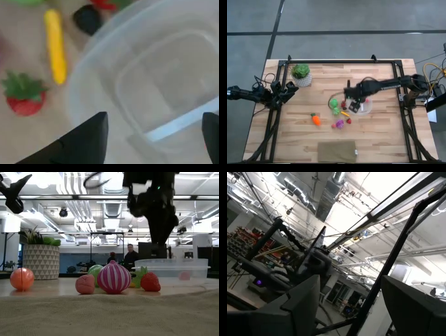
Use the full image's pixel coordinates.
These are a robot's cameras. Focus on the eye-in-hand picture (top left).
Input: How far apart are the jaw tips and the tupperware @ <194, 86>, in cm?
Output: 10.7 cm
